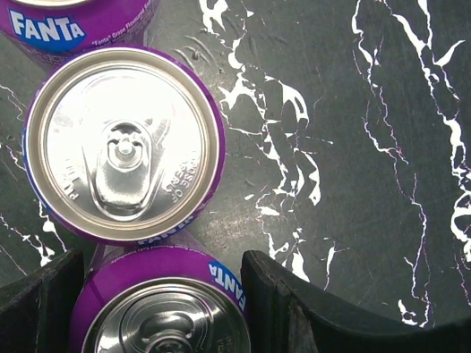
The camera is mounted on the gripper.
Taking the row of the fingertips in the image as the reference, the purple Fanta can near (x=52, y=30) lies above it.
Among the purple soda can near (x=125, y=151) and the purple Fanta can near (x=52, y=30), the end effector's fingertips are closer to the purple soda can.
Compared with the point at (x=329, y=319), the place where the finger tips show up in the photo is higher.
